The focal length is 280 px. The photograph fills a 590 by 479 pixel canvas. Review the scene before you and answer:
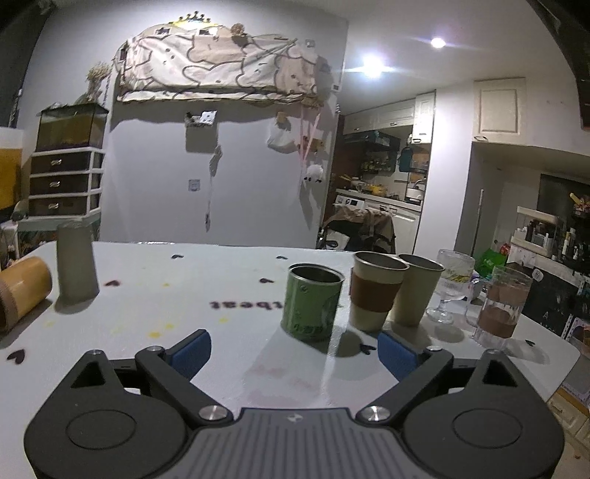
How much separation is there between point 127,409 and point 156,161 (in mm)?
1269

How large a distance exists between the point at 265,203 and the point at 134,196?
2.058ft

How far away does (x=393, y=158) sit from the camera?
113.83 inches

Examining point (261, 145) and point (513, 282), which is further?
point (261, 145)

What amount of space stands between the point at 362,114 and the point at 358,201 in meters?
1.09

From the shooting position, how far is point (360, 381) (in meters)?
0.27

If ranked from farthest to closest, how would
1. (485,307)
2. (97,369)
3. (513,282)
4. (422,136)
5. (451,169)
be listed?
1. (422,136)
2. (451,169)
3. (485,307)
4. (513,282)
5. (97,369)

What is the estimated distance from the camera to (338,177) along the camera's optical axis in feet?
11.16

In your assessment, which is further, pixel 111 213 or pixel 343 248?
pixel 343 248

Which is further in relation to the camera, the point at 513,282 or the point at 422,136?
the point at 422,136

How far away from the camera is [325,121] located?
1219 millimetres

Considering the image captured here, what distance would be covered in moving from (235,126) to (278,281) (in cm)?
92.7

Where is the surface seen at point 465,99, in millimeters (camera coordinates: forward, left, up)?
(1409, -1228, 1223)

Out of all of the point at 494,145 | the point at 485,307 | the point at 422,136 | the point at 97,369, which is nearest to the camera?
the point at 97,369

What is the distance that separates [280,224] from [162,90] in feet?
2.85

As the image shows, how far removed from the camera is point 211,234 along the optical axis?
1.25 meters

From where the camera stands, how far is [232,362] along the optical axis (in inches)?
10.92

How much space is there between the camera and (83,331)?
0.26m

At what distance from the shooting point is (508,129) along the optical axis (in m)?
1.14

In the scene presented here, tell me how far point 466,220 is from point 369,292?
1735 mm

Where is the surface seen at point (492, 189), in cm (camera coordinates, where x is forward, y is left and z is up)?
(164.0, -150.2, 61.1)

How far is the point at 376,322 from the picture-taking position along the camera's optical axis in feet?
1.23

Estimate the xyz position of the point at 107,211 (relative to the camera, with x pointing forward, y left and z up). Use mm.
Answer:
(1052, 873, 273)
